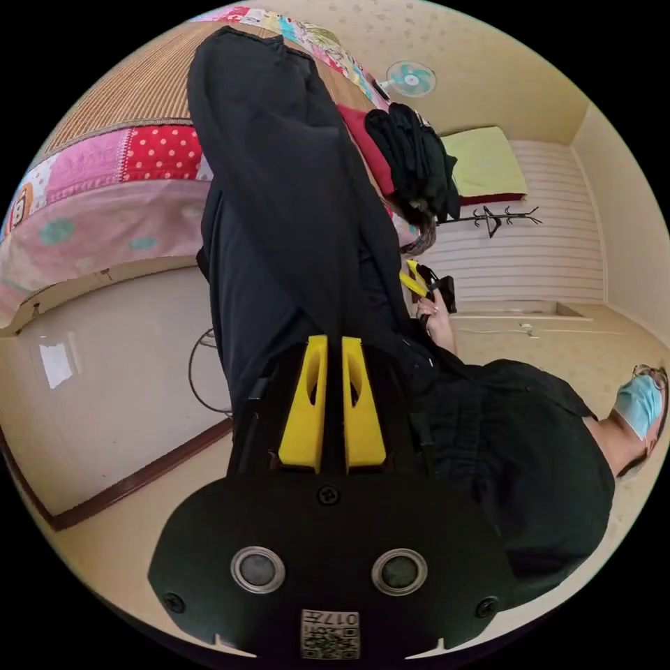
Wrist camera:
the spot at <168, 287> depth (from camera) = 0.66 m
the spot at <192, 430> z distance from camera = 0.80 m
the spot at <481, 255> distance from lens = 2.22 m
